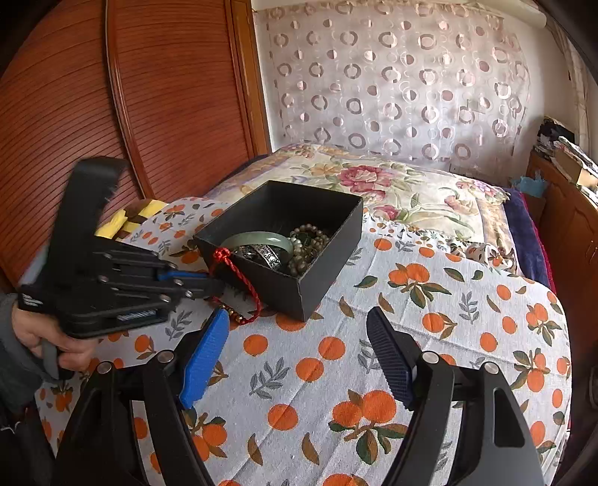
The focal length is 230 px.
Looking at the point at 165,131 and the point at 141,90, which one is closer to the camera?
the point at 141,90

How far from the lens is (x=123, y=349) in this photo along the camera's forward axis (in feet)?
0.578

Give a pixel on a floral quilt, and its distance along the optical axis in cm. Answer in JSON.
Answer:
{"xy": [392, 187], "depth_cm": 92.0}

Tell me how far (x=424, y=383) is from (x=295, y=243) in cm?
16.1

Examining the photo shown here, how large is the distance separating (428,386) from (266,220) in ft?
0.869

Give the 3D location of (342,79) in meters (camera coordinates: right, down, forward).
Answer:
(0.377, -1.443, 1.498)

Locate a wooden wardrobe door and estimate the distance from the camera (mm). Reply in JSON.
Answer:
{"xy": [150, 94], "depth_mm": 614}

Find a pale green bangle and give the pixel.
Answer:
(262,237)

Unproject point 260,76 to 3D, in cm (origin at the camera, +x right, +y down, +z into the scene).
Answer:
(-36.0, -169.2, 172.0)

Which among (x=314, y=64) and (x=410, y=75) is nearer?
(x=410, y=75)

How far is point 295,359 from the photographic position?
6.55 inches

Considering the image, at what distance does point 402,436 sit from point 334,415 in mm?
52

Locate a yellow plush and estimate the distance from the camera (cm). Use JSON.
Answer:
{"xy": [127, 221], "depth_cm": 51.7}

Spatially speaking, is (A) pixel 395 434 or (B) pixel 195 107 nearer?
(A) pixel 395 434

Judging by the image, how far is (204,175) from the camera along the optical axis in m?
1.031

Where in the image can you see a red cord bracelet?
(243, 277)

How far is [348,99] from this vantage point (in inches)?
63.19

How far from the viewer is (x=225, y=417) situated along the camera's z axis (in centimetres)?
13.2

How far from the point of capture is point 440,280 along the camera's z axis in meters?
0.201

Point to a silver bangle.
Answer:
(265, 256)

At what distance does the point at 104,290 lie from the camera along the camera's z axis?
10.7 centimetres

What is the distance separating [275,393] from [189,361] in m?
0.102

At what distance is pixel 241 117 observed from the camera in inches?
44.29
